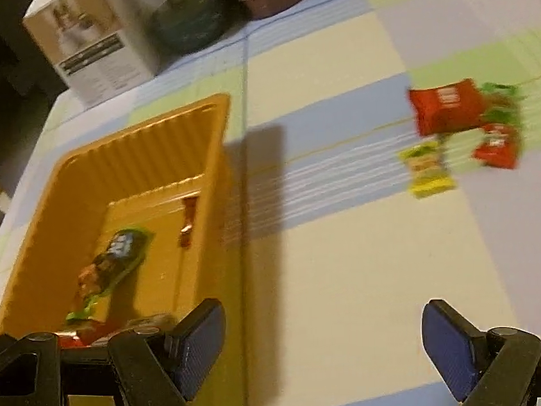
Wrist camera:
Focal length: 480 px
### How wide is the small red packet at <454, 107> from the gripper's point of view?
Around 3.6 centimeters.

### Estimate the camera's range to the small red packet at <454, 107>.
Around 35.1 centimeters.

